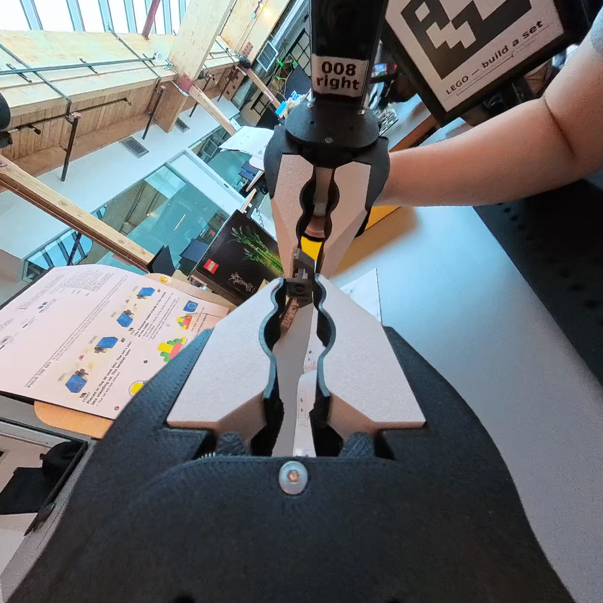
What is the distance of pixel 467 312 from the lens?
0.326 meters

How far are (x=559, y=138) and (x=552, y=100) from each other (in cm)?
3.7

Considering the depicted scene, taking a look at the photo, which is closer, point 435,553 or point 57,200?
point 435,553

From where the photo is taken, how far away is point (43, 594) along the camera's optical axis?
1.57 inches

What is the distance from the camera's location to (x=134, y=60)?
4387 millimetres

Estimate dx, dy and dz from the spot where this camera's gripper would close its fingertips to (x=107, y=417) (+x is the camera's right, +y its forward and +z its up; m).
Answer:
(-0.314, 0.257, -0.203)

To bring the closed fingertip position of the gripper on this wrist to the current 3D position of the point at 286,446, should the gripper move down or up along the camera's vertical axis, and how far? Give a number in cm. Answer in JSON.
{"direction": "down", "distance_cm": 25.5}

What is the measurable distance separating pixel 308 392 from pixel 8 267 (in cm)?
499.9

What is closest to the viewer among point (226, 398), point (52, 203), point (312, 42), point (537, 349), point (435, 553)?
point (435, 553)

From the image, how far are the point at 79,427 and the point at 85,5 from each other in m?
6.481

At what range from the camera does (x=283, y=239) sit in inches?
6.47

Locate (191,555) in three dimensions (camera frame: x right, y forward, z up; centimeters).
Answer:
(-1.8, 4.1, -4.1)

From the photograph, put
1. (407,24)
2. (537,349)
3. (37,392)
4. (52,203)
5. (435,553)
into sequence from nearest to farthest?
1. (435,553)
2. (537,349)
3. (37,392)
4. (407,24)
5. (52,203)

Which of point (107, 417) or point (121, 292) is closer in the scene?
point (107, 417)

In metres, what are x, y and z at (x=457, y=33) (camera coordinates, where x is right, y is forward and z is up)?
(0.294, 0.476, 0.504)

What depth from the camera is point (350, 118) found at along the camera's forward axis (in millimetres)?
195

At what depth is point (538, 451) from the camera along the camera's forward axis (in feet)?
0.696

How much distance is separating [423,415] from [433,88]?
752 mm

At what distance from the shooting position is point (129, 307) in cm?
52.1

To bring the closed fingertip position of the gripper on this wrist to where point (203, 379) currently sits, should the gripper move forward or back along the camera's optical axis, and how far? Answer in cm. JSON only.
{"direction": "back", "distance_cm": 7.7}

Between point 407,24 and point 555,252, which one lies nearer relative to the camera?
point 555,252

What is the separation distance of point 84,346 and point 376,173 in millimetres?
542

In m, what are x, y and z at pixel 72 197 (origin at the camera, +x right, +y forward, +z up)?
(-3.667, 4.054, 1.663)

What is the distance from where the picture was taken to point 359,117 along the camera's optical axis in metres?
0.197

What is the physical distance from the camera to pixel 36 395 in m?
0.386

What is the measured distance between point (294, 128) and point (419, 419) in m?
0.207

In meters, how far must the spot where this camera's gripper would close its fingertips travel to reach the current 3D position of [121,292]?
0.535
